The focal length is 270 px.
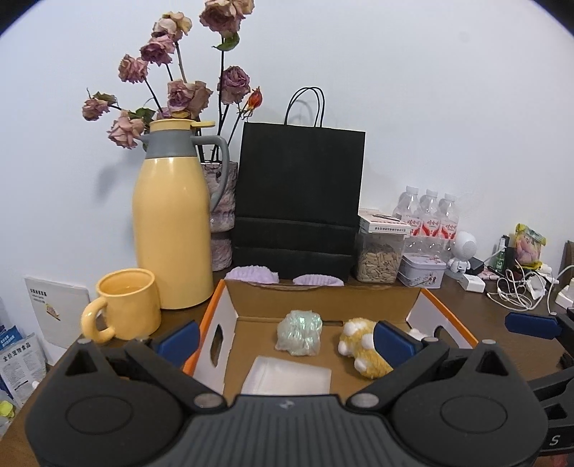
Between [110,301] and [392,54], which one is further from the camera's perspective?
[392,54]

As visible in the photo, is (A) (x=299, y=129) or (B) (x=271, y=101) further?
(B) (x=271, y=101)

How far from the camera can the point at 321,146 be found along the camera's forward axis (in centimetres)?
50.0

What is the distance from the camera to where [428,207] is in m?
0.626

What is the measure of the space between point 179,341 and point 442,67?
2.784 ft

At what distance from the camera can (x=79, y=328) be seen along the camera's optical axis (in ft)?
2.528

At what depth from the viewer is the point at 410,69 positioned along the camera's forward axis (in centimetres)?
51.8

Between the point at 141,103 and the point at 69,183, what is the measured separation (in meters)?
0.353

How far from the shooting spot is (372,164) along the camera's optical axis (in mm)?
616

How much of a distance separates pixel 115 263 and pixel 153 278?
462 millimetres

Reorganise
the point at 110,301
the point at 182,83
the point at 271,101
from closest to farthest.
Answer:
1. the point at 110,301
2. the point at 182,83
3. the point at 271,101

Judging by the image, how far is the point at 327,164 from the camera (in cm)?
51.0

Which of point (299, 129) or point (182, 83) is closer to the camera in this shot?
point (182, 83)

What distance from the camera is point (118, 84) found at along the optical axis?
0.517 metres

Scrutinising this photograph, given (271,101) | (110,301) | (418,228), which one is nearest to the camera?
(110,301)

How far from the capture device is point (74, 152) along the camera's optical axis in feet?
1.882

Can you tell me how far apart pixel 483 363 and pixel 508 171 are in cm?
89.0

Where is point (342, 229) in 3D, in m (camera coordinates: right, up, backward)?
(0.114, 0.063, -0.550)

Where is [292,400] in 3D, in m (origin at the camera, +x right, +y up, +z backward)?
(0.001, -0.035, -0.060)

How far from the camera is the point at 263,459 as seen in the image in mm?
41

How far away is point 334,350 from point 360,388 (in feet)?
0.259

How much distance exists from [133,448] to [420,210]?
2.365ft

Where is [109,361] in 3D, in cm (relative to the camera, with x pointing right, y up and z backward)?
(-6.5, -3.7, -7.6)
